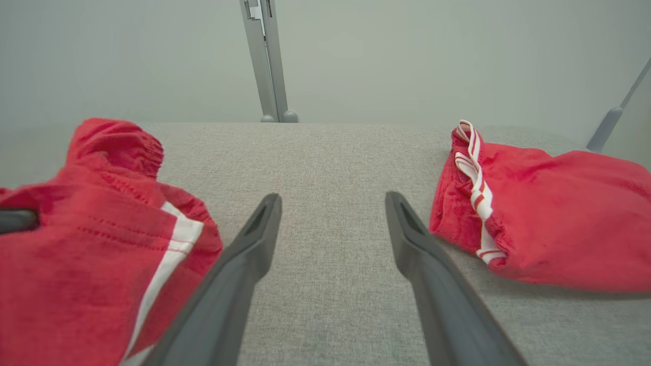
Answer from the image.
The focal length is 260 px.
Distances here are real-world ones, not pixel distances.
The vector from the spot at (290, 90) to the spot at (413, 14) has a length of 0.329 m.
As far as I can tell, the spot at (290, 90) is 0.678 m from the camera.
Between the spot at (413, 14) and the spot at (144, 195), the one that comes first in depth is the spot at (144, 195).
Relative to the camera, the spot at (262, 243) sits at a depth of 0.082 m.
